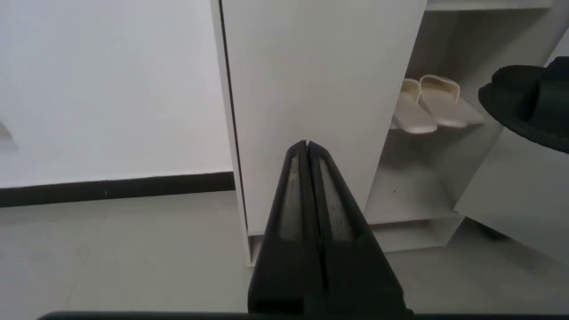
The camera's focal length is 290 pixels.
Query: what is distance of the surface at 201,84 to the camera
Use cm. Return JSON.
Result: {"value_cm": 66.2}
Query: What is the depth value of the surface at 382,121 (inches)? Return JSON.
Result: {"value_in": 17.7}
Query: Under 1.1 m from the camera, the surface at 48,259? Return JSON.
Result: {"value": true}
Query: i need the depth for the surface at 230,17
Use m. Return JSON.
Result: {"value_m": 0.321}
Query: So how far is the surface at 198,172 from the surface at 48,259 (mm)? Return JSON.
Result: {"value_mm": 423}
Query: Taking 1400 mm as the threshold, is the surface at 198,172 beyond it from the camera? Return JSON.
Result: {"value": false}
